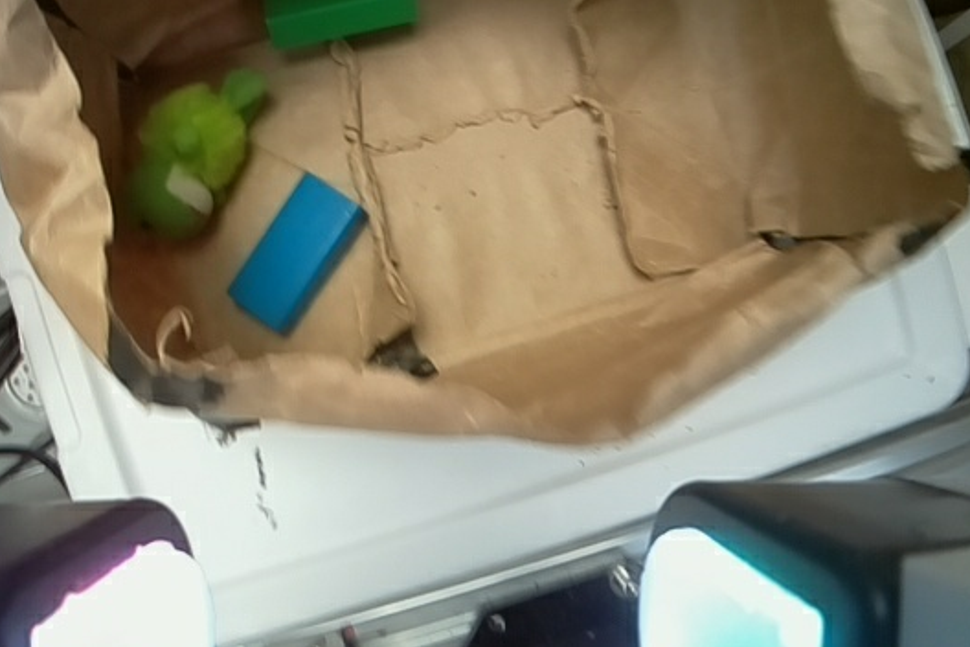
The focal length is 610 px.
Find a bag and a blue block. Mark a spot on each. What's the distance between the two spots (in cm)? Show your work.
Bag: at (52, 192), depth: about 15.3 cm
Blue block: at (296, 250), depth: about 25.8 cm
Gap in the image plane: about 4.5 cm
Depth gap = 25.8 - 15.3 = 10.5 cm
Straight-line distance = sqrt(gap in the image plane^2 + depth gap^2) = sqrt(4.5^2 + 10.5^2) = 11.4 cm
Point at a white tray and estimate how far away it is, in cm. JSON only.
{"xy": [583, 486], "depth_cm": 27.2}
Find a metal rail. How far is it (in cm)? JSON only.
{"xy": [417, 629], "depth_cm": 27.8}
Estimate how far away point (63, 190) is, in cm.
15.2
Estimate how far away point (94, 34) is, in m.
0.220
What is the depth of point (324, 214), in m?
0.258
